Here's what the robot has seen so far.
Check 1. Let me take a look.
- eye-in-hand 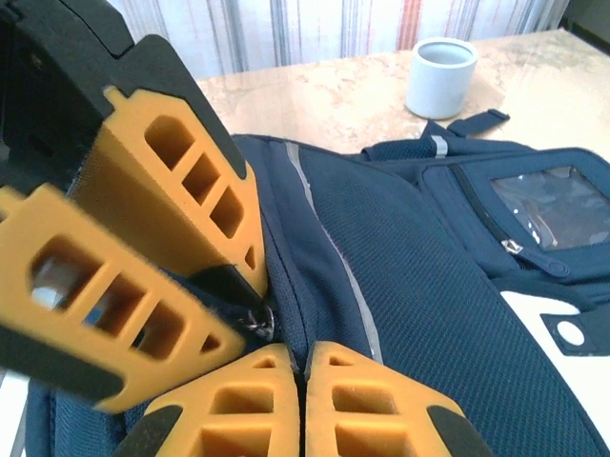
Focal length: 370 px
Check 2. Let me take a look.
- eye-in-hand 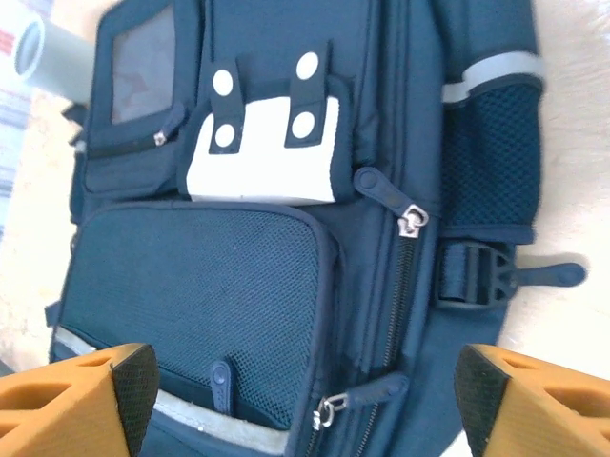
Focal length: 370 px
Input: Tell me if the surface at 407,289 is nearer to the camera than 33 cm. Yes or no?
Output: yes
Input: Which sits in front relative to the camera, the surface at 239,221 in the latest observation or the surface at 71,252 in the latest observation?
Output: Closer: the surface at 239,221 in the latest observation
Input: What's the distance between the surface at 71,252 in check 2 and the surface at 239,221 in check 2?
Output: I'd say 17.5 cm.
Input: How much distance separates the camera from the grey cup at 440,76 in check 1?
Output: Depth: 42.7 cm.
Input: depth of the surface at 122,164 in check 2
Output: Somewhere near 27.1 cm.
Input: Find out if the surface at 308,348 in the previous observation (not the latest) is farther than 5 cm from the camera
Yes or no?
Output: yes
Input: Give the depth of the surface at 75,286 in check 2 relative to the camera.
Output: About 27.4 cm from the camera.
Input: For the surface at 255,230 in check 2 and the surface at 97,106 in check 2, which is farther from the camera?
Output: The farther one is the surface at 97,106 in check 2.
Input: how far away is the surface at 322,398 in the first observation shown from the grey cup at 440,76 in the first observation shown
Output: About 44.2 cm apart.
